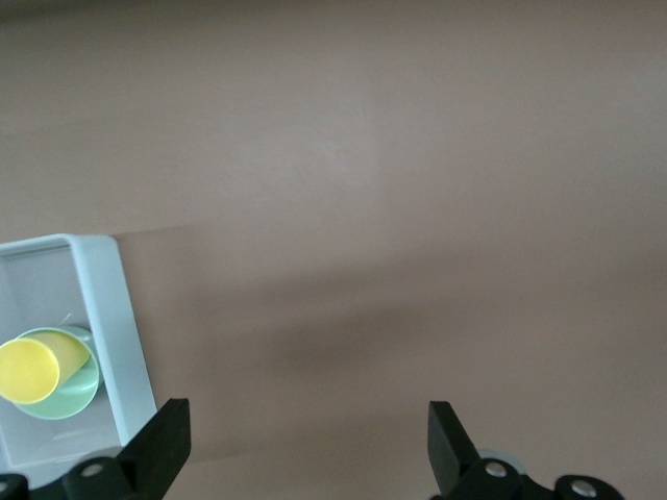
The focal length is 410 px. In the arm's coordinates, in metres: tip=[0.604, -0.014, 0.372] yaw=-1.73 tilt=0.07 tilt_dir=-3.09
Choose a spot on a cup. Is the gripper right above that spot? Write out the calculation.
Cup: at (29, 371)
Going straight down, the gripper lands at: (324, 256)
Gap right in the image ≈ -0.330 m
Gap up in the image ≈ -0.105 m
Image right, in the arm's axes = (cos(yaw), sin(yaw)) = (cos(-1.73), sin(-1.73)) = (-0.159, -0.987)
Image up, in the arm's axes = (-sin(yaw), cos(yaw)) = (0.987, -0.159)
Move = gap right × image right + gap up × image up = -0.330 × (-0.159, -0.987) + (-0.105) × (0.987, -0.159) = (-0.051, 0.342) m
New position = tip + move = (0.604, -0.014) + (-0.051, 0.342) = (0.553, 0.328) m
Length of the move = √((-0.051)² + 0.342²) = 0.346 m
Lined up (within 0.02 m)? 0.346 ≥ 0.02, so no
